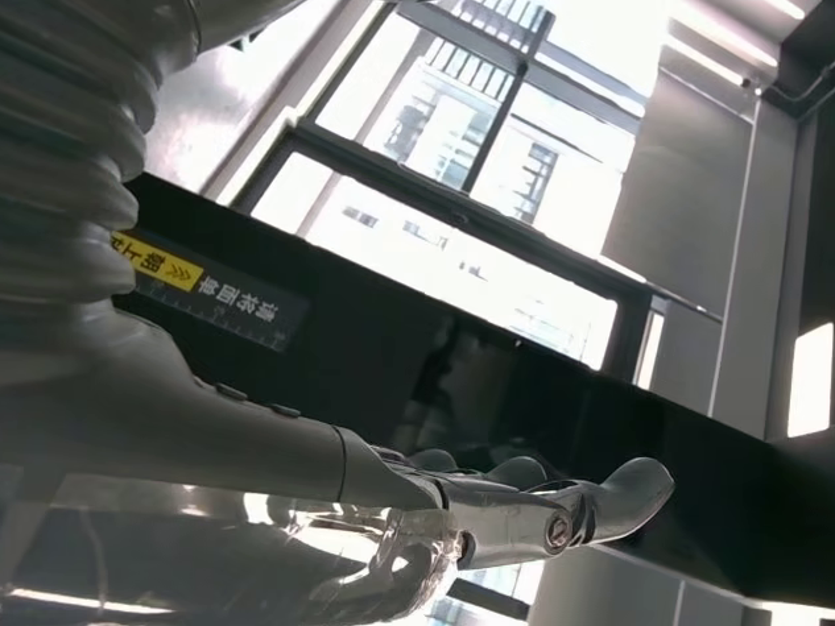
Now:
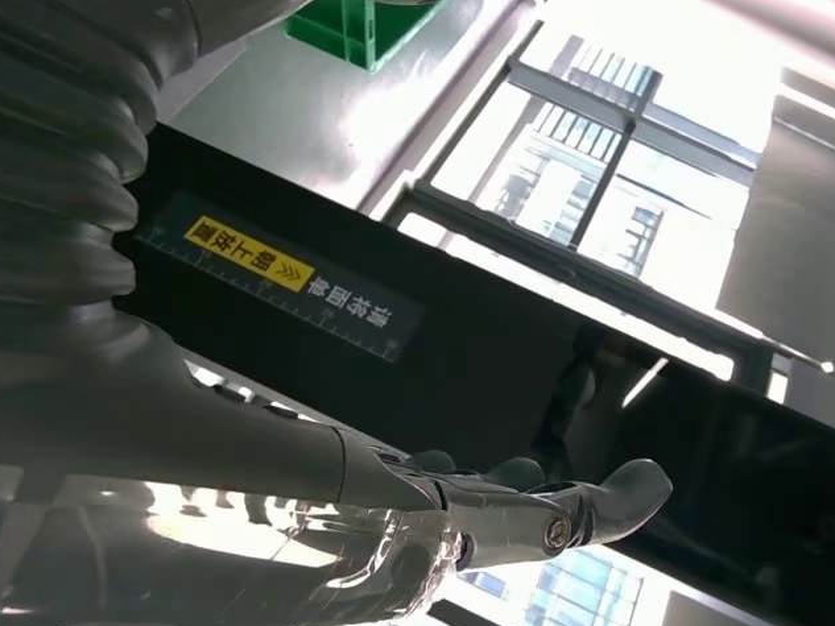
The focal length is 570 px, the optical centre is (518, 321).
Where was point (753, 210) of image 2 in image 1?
[638, 158]
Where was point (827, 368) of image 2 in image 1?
[699, 308]
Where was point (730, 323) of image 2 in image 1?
[615, 268]
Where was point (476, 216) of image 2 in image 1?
[364, 158]
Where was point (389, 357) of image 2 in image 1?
[278, 348]
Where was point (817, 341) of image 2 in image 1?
[691, 285]
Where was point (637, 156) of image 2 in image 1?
[531, 97]
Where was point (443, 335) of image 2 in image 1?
[327, 326]
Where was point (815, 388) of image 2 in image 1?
[688, 326]
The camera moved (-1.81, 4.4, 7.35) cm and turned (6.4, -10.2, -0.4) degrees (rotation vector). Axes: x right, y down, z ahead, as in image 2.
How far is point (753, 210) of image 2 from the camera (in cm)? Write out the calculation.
In image 1: (638, 158)
Lens distortion: small
Corrected for the turn = (638, 158) rotated by (-6.4, 10.2, 0.4) degrees = (746, 219)
Parallax in y = 219 - 210 = 9 px, too small to triangulate
Depth ≈ 341.6 cm
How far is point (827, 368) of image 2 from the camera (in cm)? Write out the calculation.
In image 1: (699, 308)
Lens distortion: small
Corrected for the turn = (699, 308) rotated by (-6.4, 10.2, 0.4) degrees = (820, 375)
Parallax in x = 820 - 827 = -7 px, too small to triangulate
Depth ≈ 307.0 cm
